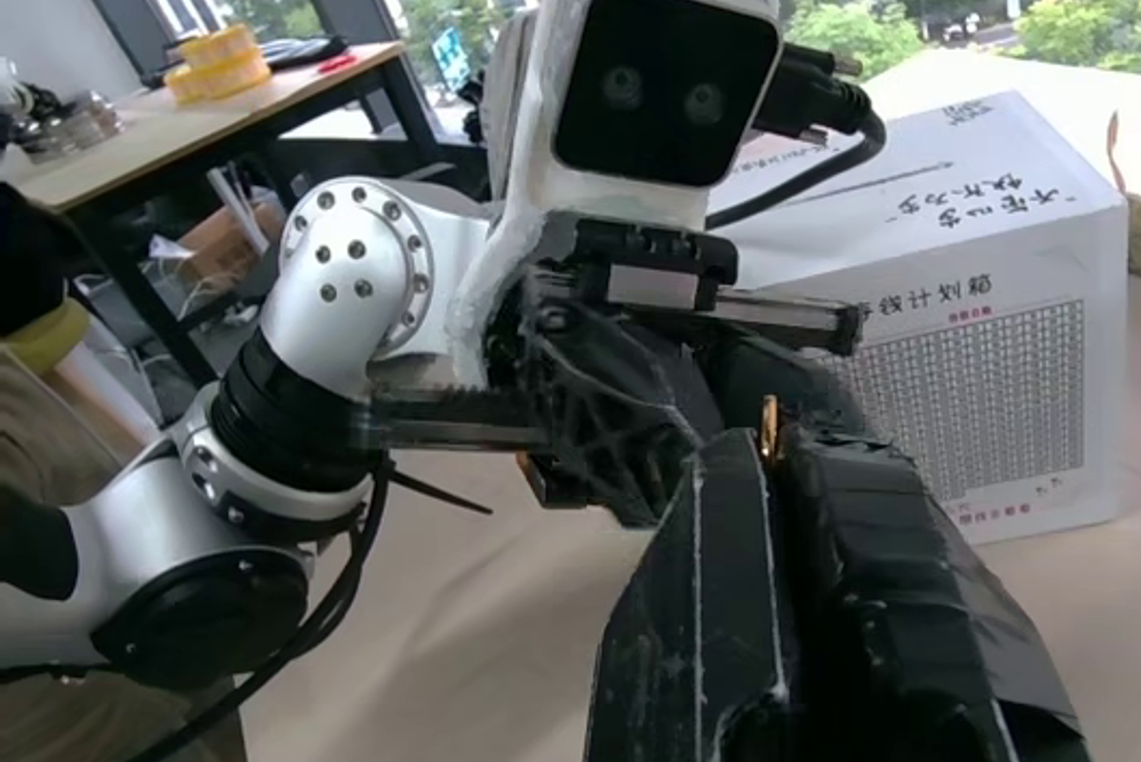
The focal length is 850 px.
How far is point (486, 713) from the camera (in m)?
0.37
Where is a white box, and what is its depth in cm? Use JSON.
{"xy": [975, 240], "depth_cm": 33.4}
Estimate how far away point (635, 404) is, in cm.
13.3
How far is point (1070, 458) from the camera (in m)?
0.38
